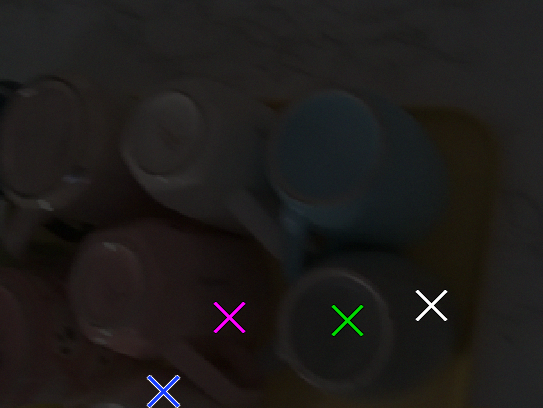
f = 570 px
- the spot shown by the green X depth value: 0.24 m
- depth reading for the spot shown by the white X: 0.27 m
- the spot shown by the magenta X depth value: 0.32 m
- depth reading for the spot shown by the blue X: 0.30 m
